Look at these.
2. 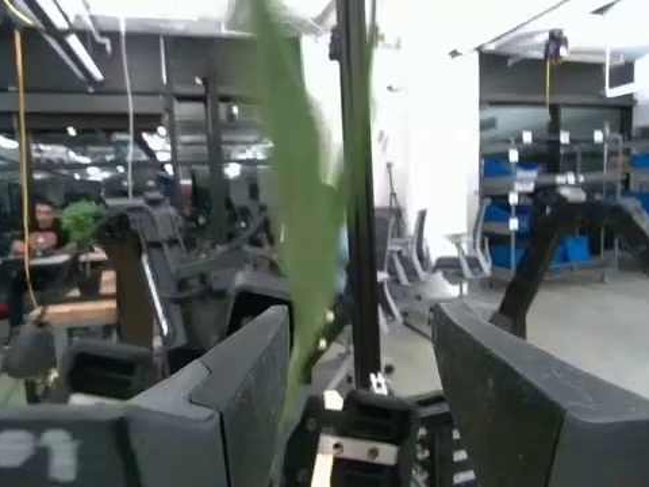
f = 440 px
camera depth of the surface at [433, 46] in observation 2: 440 cm
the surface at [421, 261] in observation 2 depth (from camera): 400 cm
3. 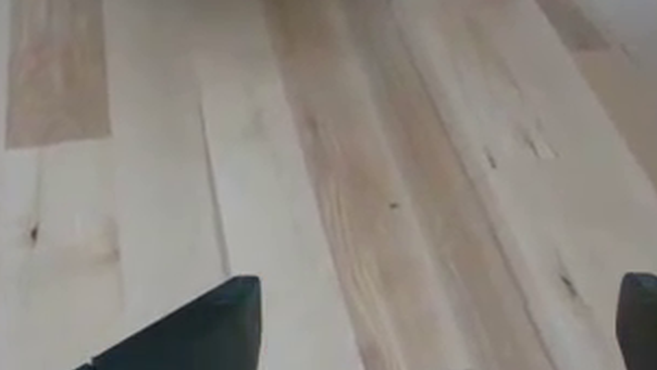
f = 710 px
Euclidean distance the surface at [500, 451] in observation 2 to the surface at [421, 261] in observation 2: 402 cm
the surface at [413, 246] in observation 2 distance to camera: 394 cm
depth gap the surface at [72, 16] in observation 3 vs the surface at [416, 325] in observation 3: 10 cm
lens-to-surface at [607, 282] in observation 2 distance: 490 cm
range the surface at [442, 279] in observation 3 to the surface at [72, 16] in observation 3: 24 cm
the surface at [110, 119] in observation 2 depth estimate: 416 cm
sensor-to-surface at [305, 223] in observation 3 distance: 32 cm
